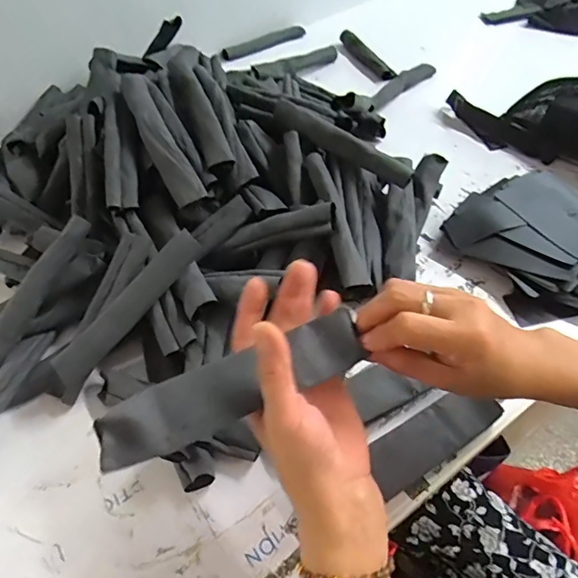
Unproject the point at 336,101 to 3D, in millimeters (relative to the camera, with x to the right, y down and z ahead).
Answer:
(61, -241, 588)

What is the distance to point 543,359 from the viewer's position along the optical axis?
0.31 metres

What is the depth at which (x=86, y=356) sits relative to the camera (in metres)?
0.47

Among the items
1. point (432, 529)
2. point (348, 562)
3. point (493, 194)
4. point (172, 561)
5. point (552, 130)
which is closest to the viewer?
point (348, 562)

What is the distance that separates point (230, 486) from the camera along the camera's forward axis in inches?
16.33

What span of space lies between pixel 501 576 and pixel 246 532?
28.8 cm

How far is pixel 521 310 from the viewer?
507mm

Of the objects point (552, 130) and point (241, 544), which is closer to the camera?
point (241, 544)

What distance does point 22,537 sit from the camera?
39.7 cm

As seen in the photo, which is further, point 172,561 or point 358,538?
point 172,561

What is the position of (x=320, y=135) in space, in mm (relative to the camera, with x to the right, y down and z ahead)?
(37, -183, 543)

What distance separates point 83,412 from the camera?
46.5 cm

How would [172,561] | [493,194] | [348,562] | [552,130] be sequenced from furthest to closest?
[552,130] > [493,194] > [172,561] > [348,562]

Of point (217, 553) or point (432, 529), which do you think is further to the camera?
point (432, 529)

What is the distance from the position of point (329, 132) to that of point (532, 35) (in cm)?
74.5

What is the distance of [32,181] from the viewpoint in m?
0.68

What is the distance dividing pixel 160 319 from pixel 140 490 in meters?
0.16

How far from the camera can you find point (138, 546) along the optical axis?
1.261 ft

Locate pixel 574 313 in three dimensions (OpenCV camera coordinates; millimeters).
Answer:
(307, 26, 492)

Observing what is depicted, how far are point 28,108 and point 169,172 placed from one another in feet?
1.58

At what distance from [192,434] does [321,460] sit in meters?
0.08

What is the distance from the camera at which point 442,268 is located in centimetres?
55.4

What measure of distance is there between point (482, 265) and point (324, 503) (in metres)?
0.37
